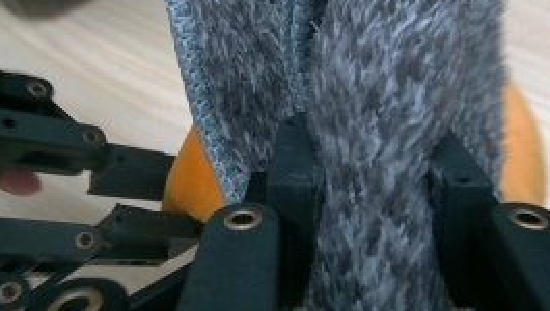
A string stretched from the point at x=345, y=135 to the grey cloth at x=380, y=57 would measure 1.5 cm.
Looking through the camera, the point at x=256, y=44 is about 9.6 cm away.
Measured in 3D, the distance from the point at x=46, y=36 to the point at x=256, y=44 is 23.0 cm.
From the viewpoint of this photo, the grey cloth at x=380, y=57 is 7.6 cm away.
Of the point at x=46, y=36 and the point at x=492, y=239, the one with the larger depth is the point at x=46, y=36.
From the lens, the point at x=480, y=243 is about 6.8 cm away.
The point at x=345, y=135 sits 7.6 cm from the camera.
